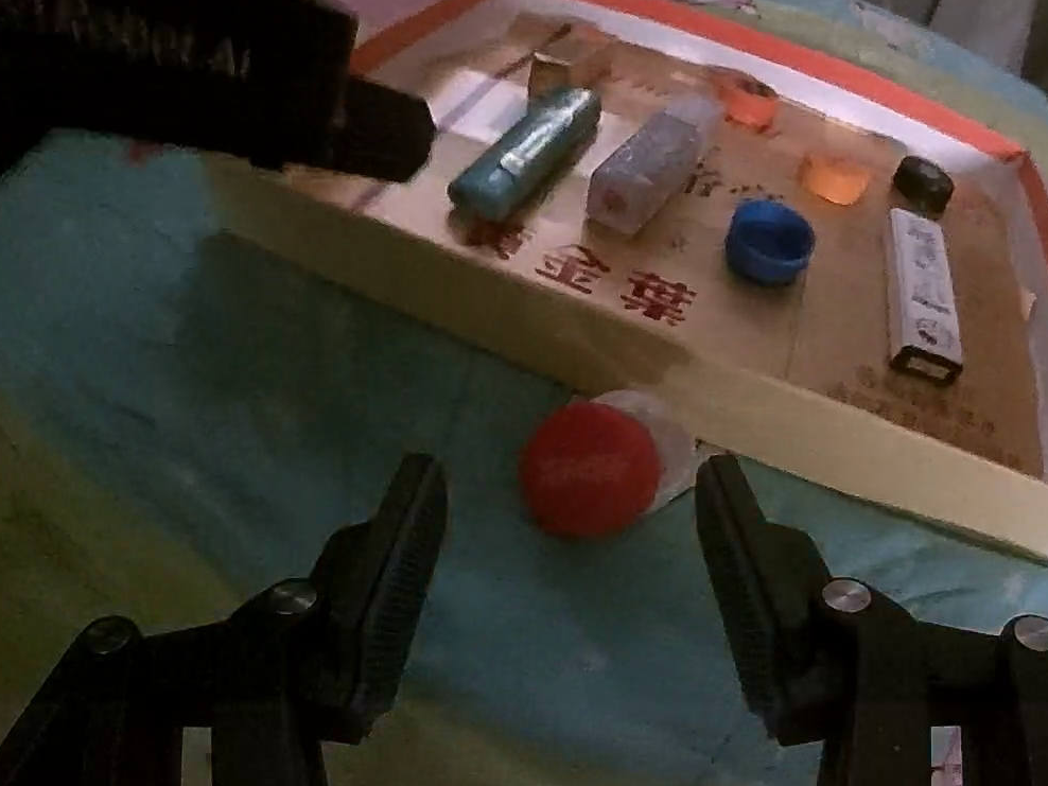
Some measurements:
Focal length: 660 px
the red bottle cap at <590, 466> is the destination; in depth from the camera, the black cap at <920, 179> goes closer
Toward the red bottle cap at <590, 466>, the black cap at <920, 179> must move in the image in this vertical direction: down.
Measured against the black cap at <920, 179>, the red bottle cap at <590, 466> falls to the left in the image.
